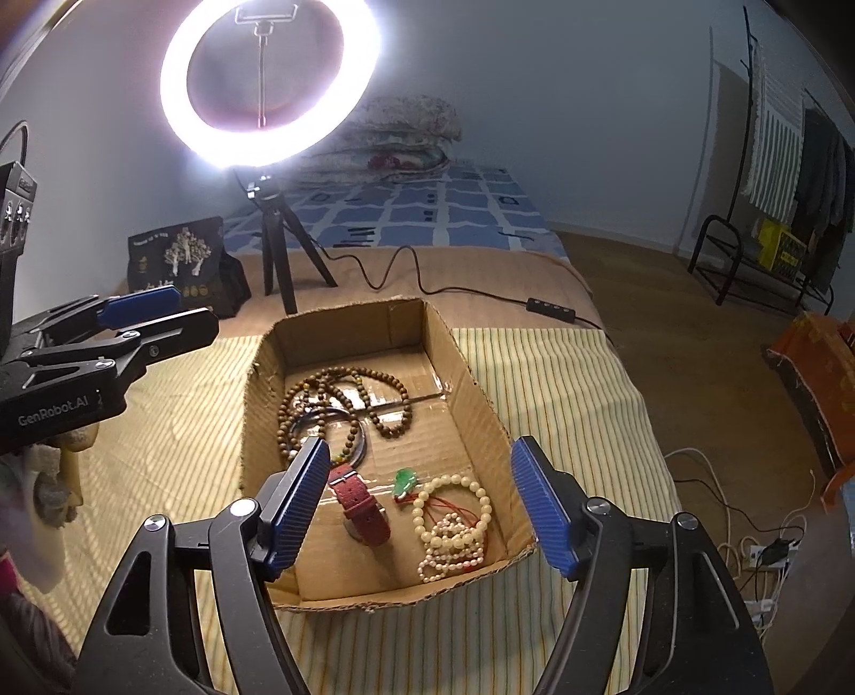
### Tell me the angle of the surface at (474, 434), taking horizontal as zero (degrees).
81

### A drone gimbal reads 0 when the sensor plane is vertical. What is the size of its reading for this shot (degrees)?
40

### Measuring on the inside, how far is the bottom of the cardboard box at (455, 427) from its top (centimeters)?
5.6

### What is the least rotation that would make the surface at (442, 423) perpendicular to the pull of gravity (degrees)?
3

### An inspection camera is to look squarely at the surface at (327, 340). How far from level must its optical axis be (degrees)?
8

